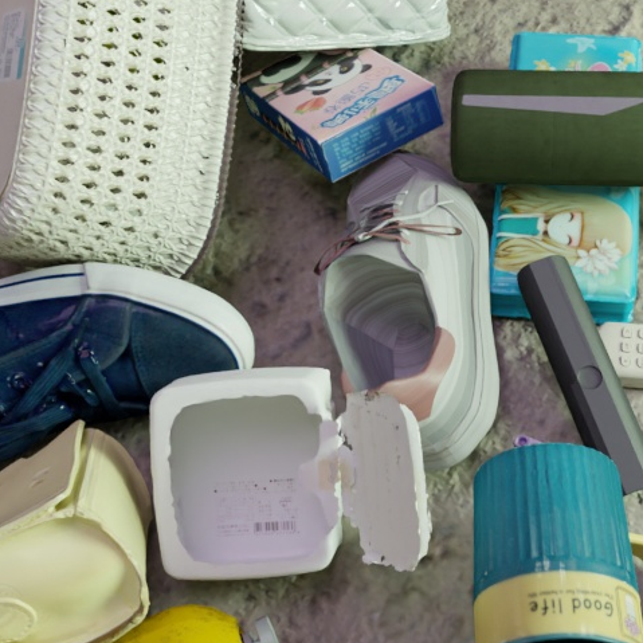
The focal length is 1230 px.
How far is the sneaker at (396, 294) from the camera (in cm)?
72.8
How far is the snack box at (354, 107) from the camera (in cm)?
84.0
